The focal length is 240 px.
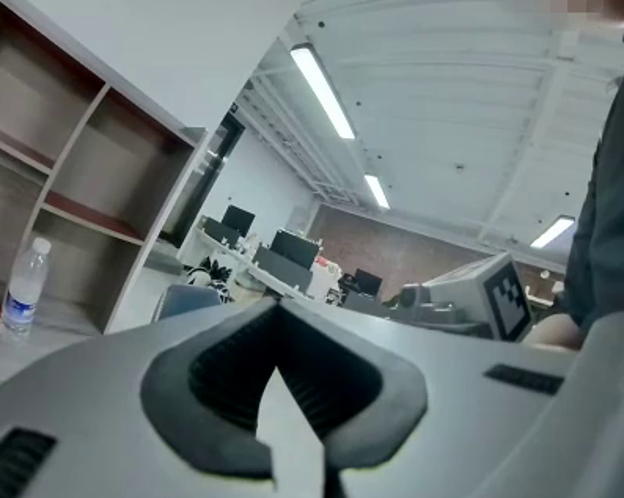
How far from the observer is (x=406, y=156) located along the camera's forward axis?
2.883m

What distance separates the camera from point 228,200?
3545 mm

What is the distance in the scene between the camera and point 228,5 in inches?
17.31

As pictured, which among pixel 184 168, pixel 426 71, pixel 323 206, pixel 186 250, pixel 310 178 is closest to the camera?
pixel 184 168

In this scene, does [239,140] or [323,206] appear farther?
[323,206]

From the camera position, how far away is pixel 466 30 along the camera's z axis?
3.469 ft

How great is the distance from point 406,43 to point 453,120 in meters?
0.937

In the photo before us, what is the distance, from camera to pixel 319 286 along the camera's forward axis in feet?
8.179

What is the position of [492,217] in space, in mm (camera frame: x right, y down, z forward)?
(2767, -340, 3281)

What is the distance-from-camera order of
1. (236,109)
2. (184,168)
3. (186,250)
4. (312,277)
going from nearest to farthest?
(184,168), (312,277), (236,109), (186,250)

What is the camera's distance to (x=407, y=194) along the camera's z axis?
3889mm

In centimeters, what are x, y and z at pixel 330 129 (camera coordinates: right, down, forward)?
(28.7, -155.6, 288.1)

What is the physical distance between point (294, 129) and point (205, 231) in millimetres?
1980

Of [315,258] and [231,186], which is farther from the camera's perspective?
[231,186]

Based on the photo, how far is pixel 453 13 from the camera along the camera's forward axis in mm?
970

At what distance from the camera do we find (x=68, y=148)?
0.260 metres

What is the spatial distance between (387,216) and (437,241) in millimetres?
1072

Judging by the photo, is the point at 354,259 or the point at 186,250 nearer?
the point at 186,250

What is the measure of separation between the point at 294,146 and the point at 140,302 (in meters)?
3.114

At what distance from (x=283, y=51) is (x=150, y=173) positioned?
6.688 feet

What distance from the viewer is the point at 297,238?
8.835 feet

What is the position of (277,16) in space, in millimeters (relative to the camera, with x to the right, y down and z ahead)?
(-97, -828, 590)

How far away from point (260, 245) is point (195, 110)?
7.705 feet
